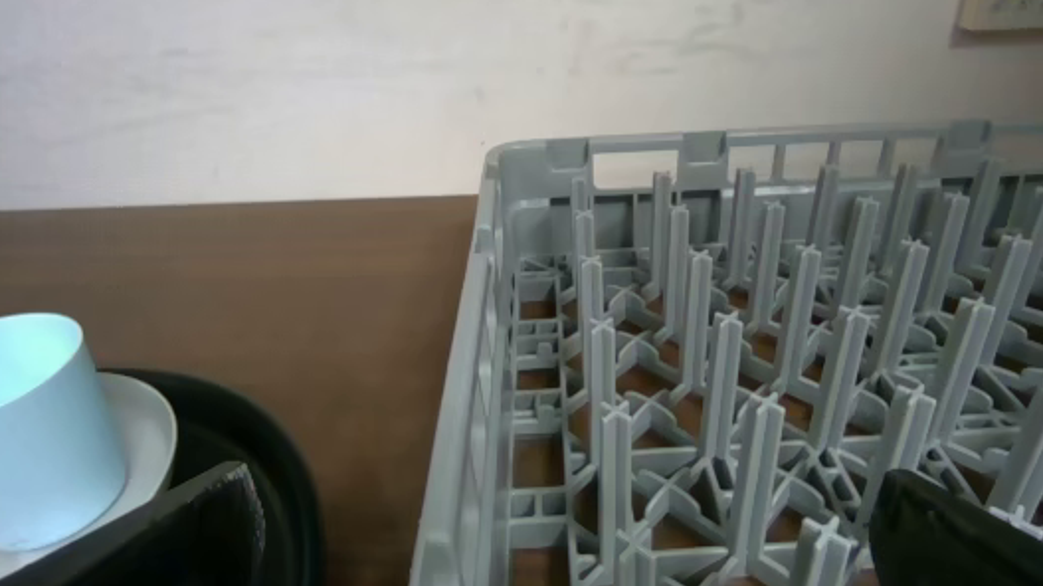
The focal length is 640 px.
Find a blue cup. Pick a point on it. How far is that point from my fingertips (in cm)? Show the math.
Where the fingertips would meet: at (560, 499), depth ≈ 9.5 cm
Blue cup: at (28, 446), depth ≈ 25.3 cm
Forward = object depth - fingertip depth = 25.3 - 9.5 = 15.8 cm
Right of the fingertips ≈ -21.2 cm
Down from the fingertips ≈ 3.8 cm
Total distance = sqrt(forward^2 + right^2 + down^2) = sqrt(15.8^2 + (-21.2)^2 + 3.8^2) = 26.7 cm
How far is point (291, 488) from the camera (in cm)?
29.7
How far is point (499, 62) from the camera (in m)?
0.572
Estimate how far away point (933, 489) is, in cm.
8.3
